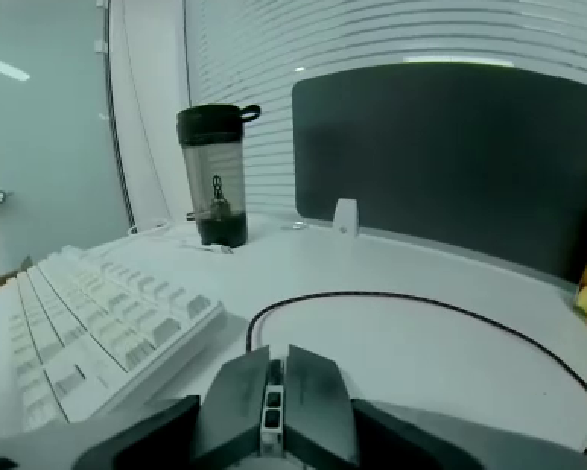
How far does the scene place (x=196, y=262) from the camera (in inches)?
11.26

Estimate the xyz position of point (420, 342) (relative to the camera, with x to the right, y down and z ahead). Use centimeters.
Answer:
(9.6, 7.5, 14.5)

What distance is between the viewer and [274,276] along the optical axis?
24.7 centimetres

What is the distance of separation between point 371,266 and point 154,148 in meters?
1.91

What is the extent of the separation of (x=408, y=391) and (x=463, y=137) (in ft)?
1.01

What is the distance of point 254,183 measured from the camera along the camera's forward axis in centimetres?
54.9

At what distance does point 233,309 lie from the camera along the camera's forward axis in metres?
0.19

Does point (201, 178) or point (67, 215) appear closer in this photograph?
point (201, 178)

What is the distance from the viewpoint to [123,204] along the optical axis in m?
1.26

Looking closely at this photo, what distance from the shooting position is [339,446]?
0.06 m

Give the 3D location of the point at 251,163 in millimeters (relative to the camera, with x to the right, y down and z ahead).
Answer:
(-96, -171, 540)

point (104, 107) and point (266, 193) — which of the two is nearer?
point (266, 193)

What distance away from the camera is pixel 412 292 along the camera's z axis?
0.21 metres

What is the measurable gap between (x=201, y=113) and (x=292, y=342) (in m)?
0.29

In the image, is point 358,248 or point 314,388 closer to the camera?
point 314,388

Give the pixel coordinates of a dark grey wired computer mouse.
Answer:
[274,469]

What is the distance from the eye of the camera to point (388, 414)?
6.6 centimetres

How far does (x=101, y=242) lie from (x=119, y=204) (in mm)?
273
